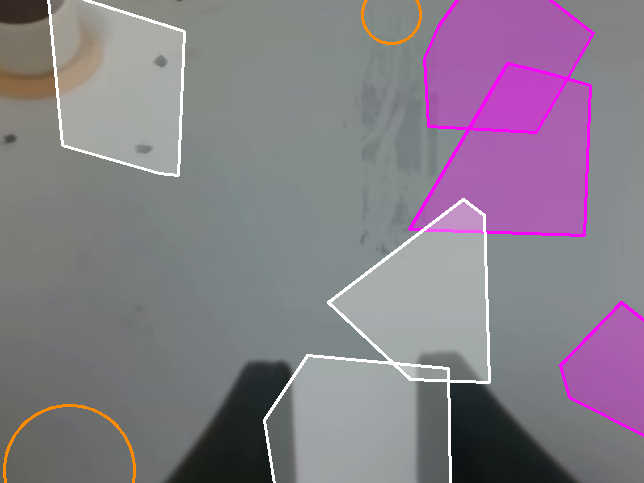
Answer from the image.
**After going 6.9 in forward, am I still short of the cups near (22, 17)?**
Yep

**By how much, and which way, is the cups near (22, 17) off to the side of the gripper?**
6.3 in left

